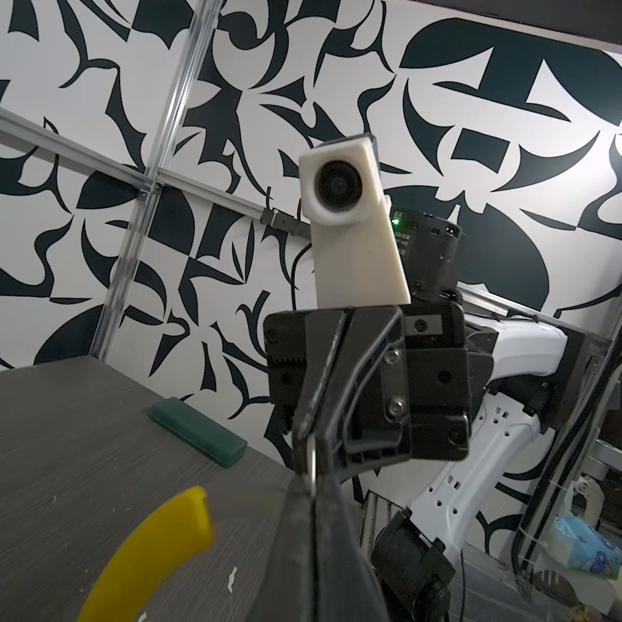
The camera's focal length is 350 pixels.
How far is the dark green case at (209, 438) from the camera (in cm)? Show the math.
True size ≈ 19.9 cm
Endpoints: (155, 404), (241, 458)
Size in the image = √((241 − 155)² + (458 − 404)²) = 102 px
Distance = focal length × true size / size in the image = 350 × 19.9 / 102 = 68.3 cm
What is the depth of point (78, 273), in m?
0.773
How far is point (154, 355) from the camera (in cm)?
87.3
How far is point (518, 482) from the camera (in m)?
0.690
